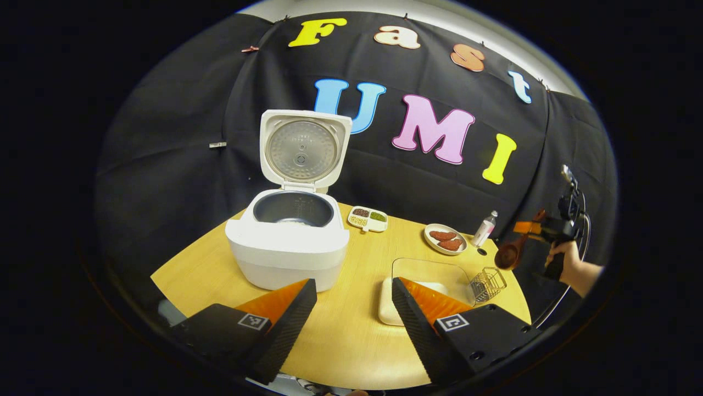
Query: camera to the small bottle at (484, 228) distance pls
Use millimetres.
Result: I'd estimate 585 mm.
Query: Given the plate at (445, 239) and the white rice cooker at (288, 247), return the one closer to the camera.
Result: Pretty sure it's the white rice cooker.
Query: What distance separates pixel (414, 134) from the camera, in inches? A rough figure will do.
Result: Estimated at 27 in.
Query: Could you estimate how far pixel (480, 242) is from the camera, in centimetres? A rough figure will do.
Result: Approximately 61 cm.
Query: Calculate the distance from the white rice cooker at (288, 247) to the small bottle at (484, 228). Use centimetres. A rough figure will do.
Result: Roughly 74 cm.
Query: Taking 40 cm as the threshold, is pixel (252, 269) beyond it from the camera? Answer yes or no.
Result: no
